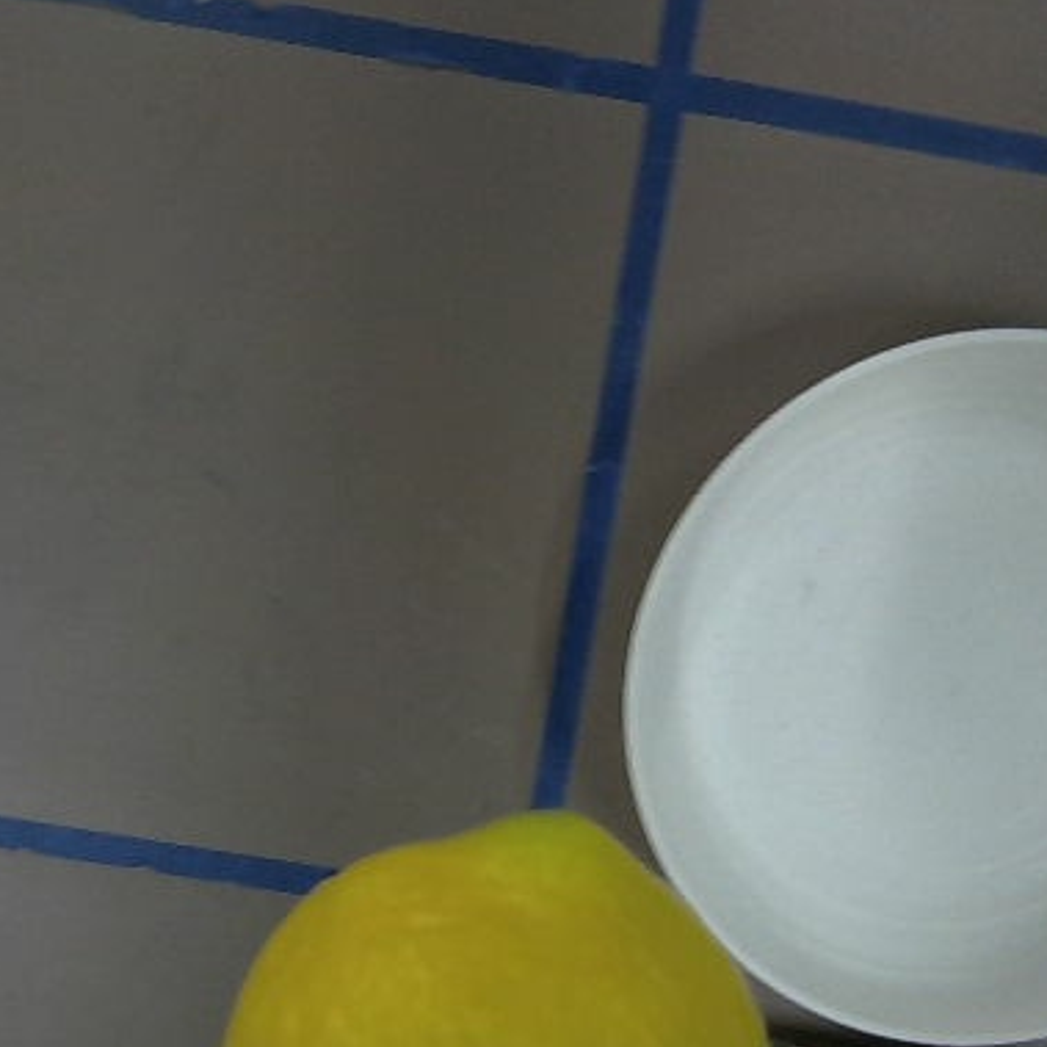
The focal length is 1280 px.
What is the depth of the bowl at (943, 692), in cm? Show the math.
Actual size ≈ 19.8 cm
Edges: (942, 338), (942, 1042)
Size in the image = 1042 - 338 = 704 px
Distance = focal length × actual size / size in the image = 1280 × 19.8 / 704 = 36.0 cm
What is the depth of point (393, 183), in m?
0.35
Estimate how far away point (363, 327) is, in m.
0.36
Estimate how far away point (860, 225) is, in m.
0.35
